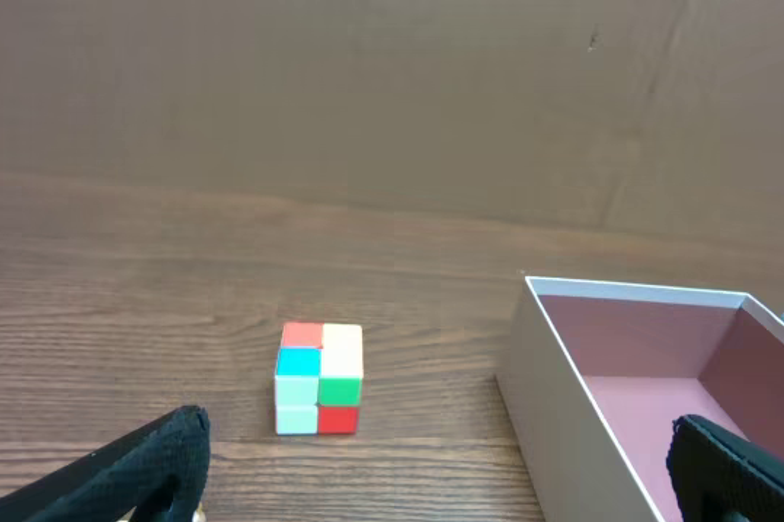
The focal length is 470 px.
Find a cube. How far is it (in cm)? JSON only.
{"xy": [319, 361], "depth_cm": 27.9}
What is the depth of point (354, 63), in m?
0.52
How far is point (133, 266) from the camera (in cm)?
40.9
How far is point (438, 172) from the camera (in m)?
0.60
